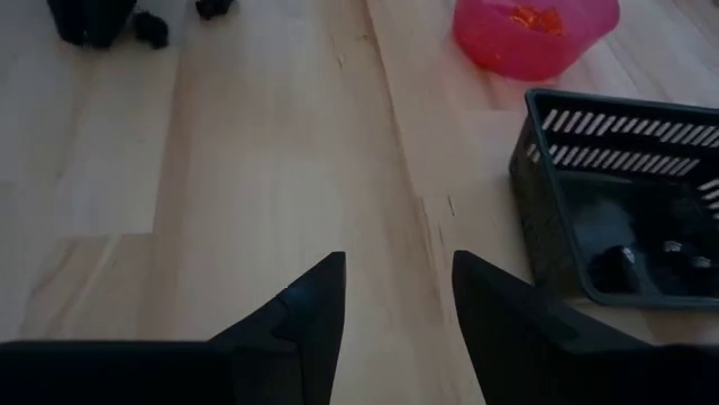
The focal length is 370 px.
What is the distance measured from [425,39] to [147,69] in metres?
0.199

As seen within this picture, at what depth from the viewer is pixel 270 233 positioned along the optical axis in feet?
0.620

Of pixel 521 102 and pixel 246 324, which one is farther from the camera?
pixel 521 102

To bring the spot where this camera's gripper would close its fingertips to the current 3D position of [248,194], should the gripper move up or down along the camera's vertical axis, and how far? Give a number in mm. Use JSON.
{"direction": "up", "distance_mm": 24}

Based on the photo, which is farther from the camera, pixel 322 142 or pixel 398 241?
pixel 322 142

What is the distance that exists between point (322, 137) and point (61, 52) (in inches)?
6.96

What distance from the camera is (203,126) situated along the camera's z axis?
0.710 ft

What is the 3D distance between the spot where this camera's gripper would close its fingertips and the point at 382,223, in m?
0.091

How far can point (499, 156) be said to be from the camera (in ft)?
0.770

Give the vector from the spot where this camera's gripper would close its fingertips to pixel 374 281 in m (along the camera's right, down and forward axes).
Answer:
(-0.005, 0.021, 0.074)

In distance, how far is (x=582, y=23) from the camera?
27.2 cm

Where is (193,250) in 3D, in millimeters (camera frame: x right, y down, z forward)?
(-83, 23, 179)

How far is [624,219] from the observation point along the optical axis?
221 mm

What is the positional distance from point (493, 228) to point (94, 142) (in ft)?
0.752

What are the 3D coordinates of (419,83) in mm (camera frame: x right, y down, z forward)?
(40, -85, 259)

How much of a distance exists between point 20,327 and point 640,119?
0.319 m

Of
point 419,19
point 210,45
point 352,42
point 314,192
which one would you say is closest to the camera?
point 314,192

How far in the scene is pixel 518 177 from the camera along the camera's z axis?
0.210 metres

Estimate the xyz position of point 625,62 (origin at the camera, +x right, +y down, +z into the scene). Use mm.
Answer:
(222, -119, 306)

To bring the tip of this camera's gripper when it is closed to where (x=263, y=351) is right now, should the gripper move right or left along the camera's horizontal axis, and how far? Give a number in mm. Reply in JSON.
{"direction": "left", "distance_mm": 23}

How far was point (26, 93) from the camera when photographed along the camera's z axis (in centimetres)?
21.1

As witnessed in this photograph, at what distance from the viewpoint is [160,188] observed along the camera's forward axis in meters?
0.193

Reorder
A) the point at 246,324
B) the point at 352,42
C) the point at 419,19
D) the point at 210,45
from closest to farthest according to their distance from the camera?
the point at 246,324 < the point at 210,45 < the point at 352,42 < the point at 419,19

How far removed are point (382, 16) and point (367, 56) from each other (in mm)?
52

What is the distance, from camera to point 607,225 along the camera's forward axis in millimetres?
218

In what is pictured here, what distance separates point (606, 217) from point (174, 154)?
0.257m

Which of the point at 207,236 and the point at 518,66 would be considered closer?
the point at 207,236
